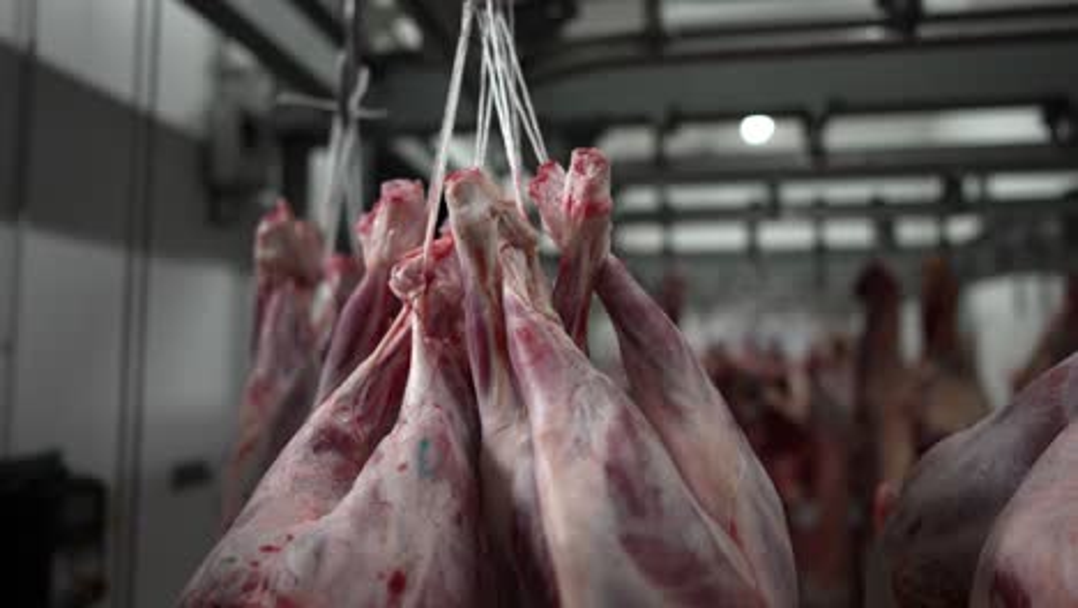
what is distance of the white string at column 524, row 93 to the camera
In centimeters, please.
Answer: 122.3 cm
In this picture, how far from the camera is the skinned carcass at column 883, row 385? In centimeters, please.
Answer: 254.4 cm
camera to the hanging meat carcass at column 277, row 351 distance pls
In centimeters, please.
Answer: 150.5 cm
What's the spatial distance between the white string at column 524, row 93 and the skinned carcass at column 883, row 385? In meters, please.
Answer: 1.549 m
